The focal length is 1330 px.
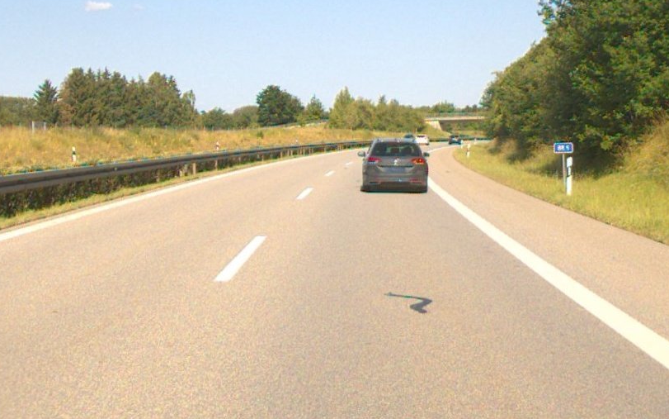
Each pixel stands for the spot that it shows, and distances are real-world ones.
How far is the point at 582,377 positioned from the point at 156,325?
12.1 feet

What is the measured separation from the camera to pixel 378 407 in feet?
24.6

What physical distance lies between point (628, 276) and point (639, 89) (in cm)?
3162

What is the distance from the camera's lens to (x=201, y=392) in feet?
26.0

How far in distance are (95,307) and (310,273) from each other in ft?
11.5

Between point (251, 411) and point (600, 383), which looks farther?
point (600, 383)

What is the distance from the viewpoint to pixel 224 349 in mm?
9522

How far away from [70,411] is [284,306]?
14.9 feet

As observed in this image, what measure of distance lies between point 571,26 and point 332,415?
41.6 metres

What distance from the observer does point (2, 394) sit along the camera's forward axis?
25.7ft

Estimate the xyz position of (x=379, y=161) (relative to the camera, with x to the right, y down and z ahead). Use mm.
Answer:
(1131, -1175, 33975)

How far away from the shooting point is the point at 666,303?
39.9ft

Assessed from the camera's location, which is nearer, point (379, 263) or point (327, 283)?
point (327, 283)

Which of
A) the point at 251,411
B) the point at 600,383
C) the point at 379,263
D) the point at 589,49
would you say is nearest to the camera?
the point at 251,411

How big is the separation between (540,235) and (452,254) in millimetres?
3949

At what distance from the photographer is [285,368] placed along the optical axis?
875 centimetres

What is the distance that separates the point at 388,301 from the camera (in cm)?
1227

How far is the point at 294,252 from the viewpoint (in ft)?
55.9

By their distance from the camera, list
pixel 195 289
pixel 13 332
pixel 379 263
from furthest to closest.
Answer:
1. pixel 379 263
2. pixel 195 289
3. pixel 13 332

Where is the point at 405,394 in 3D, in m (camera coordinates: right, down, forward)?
(0.42, 1.04, 7.94)

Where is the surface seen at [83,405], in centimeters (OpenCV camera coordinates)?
(-139, 103, 752)

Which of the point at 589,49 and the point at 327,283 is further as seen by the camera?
the point at 589,49

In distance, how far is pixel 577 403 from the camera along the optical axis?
7701 millimetres
